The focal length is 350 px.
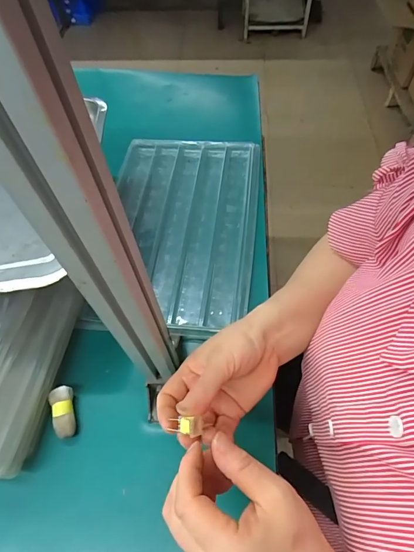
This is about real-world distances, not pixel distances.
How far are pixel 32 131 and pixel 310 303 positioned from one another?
0.26 meters

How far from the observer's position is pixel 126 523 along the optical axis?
0.33 meters

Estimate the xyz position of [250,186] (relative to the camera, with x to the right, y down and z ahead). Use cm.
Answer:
(6.4, -13.3, 52.6)

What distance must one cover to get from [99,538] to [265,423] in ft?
0.61

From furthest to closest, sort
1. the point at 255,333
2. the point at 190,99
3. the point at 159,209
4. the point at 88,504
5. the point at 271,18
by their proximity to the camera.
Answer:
the point at 271,18 → the point at 190,99 → the point at 159,209 → the point at 88,504 → the point at 255,333

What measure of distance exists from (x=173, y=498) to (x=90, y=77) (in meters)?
0.72

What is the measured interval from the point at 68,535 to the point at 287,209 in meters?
1.37

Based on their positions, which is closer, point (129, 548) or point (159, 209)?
point (129, 548)

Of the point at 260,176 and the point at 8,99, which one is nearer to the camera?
the point at 8,99

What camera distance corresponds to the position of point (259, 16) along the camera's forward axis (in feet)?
7.17

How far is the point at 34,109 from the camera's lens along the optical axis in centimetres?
20.0

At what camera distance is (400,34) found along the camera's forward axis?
1.79 meters

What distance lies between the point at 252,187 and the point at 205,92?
0.29 meters

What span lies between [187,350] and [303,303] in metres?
0.15

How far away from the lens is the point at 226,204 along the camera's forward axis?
1.658ft

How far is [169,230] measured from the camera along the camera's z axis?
0.49 m

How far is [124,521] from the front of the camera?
33.1 cm

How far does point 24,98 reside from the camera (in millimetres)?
194

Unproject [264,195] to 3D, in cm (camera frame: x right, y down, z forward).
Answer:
(8.5, -12.0, 52.6)

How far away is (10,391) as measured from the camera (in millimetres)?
346

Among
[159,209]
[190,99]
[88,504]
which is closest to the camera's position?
[88,504]

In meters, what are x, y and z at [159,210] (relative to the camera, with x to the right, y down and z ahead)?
(-0.068, -0.094, 0.510)

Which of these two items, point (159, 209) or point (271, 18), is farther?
point (271, 18)
